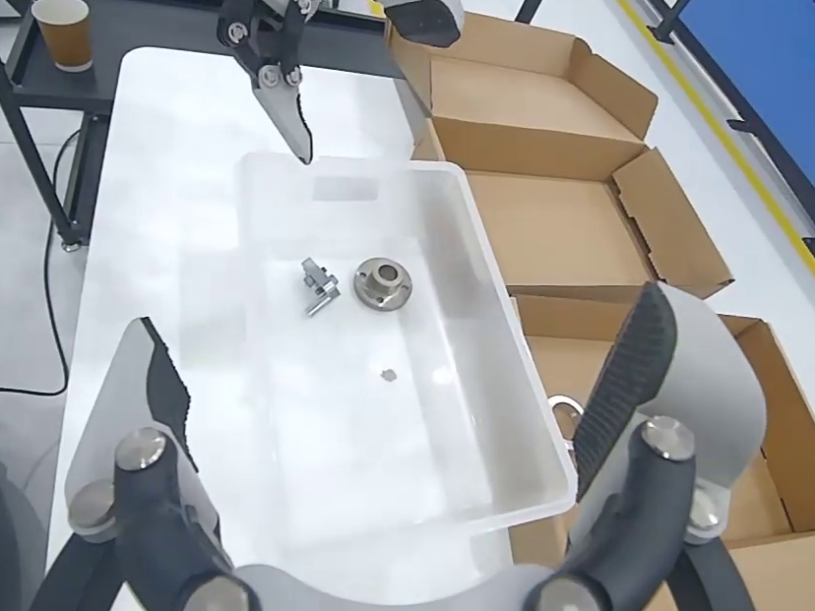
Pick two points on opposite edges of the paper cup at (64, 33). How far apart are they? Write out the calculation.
Physical size ≈ 6.7 cm
Opposite edges: (42, 35), (89, 31)
Size in the image = √((89 − 42)² + (35 − 31)²) = 47 px
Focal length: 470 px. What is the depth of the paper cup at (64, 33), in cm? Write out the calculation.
Depth = focal length × physical size ÷ size in the image = 470 × 6.7 ÷ 47 = 67.0 cm
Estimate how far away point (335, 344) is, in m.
0.39
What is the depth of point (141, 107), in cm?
46.1
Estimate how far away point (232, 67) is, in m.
0.54
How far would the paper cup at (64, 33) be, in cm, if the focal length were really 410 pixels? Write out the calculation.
Depth = focal length × physical size ÷ size in the image = 410 × 6.7 ÷ 47 = 58.4 cm
